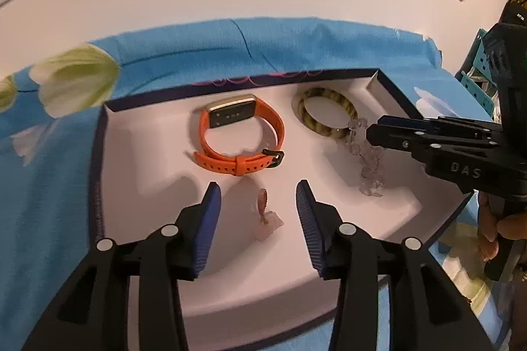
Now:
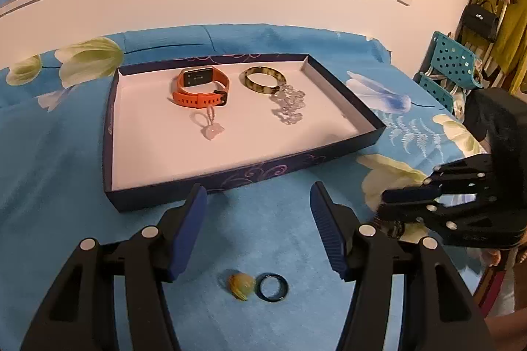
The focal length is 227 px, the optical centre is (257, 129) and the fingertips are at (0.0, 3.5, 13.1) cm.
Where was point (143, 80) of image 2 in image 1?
[146, 116]
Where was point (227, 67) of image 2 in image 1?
[275, 92]
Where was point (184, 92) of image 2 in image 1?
[214, 153]
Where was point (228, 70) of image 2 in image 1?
[277, 99]
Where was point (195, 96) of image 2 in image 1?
[233, 163]
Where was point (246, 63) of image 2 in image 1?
[301, 83]
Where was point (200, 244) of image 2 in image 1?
out of view
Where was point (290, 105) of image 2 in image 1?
[370, 162]
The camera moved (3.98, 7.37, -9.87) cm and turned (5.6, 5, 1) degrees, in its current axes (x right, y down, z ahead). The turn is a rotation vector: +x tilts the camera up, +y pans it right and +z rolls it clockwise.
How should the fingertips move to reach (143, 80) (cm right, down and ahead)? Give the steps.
In image 1: (146, 116)
Lens distortion: too large to triangulate
Estimated depth ≈ 26.6 cm
Right of the camera ≈ -15.0 cm
Down from the camera ≈ -6.5 cm
Offset = (right, down, depth) - fingertips = (-15.0, -6.5, 26.6) - (0.0, 3.5, 13.1) = (-15.0, -10.0, 13.5) cm
Between the fingers? no
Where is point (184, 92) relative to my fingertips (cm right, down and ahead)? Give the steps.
In image 1: (214, 153)
Lens distortion: small
Without the rotation = (214, 153) rotated by (-5.6, -5, -1) degrees = (193, 177)
Disparity in y = 177 - 92 = 85 px
Pixels from centre = 177 - 129 = 48 px
Depth = (focal length · move down - pixels from centre · move ahead) / disparity = (227 · 7.37 - 48 · (-9.87)) / 85 = (1672.99 - (-473.76)) / 85 = 2146.75 / 85 = 25.3 cm
Right of the camera ≈ -8.5 cm
Down from the camera ≈ -4.4 cm
Offset = (right, down, depth) - fingertips = (-8.5, -4.4, 25.3) - (0.0, 3.5, 13.1) = (-8.5, -7.9, 12.2) cm
Between the fingers? no
